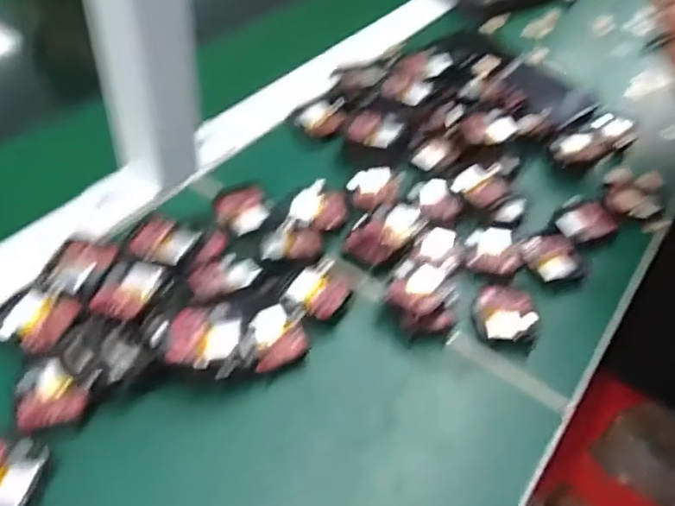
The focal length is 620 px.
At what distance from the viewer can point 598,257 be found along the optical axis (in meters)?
0.450

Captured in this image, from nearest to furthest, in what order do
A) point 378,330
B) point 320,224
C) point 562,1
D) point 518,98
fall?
1. point 378,330
2. point 320,224
3. point 518,98
4. point 562,1

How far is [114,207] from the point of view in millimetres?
420

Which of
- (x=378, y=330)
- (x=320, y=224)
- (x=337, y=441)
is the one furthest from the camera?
(x=320, y=224)

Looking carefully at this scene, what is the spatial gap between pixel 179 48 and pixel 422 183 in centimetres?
19.9

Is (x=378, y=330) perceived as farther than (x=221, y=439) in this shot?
Yes

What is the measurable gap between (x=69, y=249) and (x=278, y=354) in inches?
5.95

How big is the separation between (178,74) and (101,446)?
228mm

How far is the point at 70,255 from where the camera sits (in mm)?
385

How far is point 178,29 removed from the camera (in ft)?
1.228

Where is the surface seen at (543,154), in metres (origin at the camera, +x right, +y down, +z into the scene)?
(0.168, -0.081, 0.505)

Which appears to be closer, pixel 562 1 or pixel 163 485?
pixel 163 485

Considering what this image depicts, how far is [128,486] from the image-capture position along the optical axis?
30.8 centimetres

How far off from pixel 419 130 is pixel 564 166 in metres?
0.122

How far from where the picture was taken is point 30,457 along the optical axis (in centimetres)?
30.0

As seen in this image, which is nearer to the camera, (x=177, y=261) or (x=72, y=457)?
(x=72, y=457)

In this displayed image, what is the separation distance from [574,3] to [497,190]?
1.337 feet

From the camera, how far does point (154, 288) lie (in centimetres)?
36.6

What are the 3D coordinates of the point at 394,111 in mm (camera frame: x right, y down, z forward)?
(45, -113, 496)

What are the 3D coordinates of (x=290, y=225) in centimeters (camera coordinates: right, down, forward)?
(-3.2, -1.9, 42.7)

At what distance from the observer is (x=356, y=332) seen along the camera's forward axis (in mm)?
379

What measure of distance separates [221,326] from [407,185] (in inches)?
7.75

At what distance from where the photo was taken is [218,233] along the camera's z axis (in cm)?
40.6
